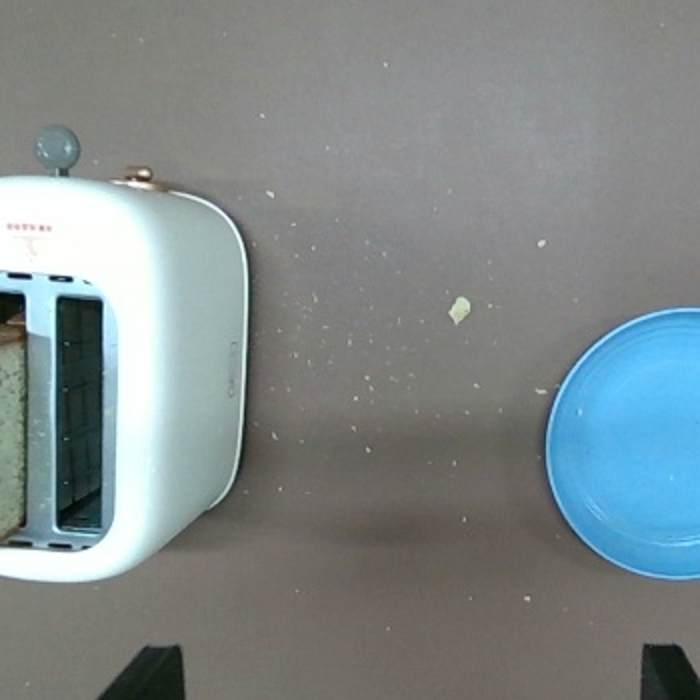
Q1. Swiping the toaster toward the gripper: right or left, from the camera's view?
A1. right

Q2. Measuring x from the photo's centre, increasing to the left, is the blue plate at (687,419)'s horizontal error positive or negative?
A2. negative

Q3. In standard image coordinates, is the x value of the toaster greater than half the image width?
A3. no

